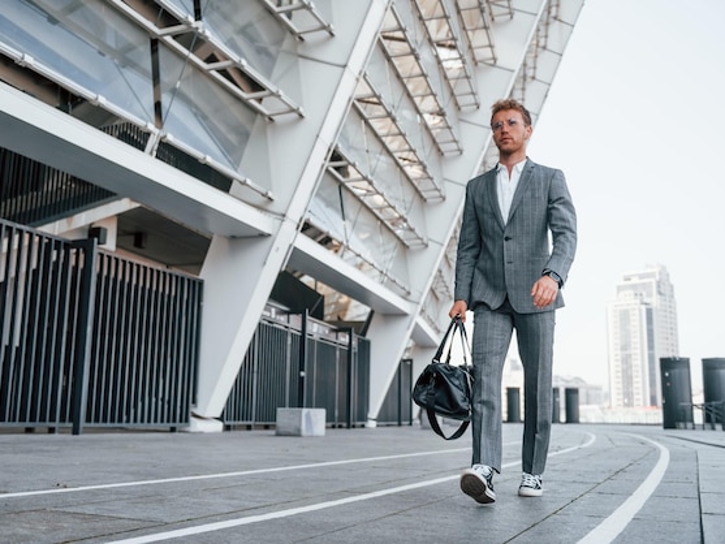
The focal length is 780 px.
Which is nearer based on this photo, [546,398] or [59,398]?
[546,398]

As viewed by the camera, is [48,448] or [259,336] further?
[259,336]

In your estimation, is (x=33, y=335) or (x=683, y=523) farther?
(x=33, y=335)

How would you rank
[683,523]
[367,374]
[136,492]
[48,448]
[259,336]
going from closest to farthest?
[683,523] < [136,492] < [48,448] < [259,336] < [367,374]

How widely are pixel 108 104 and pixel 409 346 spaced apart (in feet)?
86.7

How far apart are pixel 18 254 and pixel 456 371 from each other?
8.44 m

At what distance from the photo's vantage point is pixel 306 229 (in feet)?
61.9

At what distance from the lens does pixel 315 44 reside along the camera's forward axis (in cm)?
1539

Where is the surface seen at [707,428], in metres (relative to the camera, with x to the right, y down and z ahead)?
(12.88, 5.86, 29.28)

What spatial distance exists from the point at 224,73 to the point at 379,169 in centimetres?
919

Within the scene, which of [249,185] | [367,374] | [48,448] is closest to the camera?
[48,448]

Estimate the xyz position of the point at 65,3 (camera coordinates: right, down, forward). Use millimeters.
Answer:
(-3870, -3505, 10032)

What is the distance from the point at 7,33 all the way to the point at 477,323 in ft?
23.8

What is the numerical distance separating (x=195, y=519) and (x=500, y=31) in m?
29.1

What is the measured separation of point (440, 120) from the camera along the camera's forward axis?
2766cm

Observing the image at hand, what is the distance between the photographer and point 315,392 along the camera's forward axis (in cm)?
2241

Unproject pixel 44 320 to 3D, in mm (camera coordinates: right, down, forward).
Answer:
(-4577, 704, 11079)

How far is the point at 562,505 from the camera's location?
3.67 metres

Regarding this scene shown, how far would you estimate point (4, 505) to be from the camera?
3.15 m

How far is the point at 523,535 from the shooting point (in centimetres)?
279

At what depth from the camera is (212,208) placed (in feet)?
41.3

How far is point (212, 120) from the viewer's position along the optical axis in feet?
43.6

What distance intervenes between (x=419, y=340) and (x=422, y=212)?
689cm
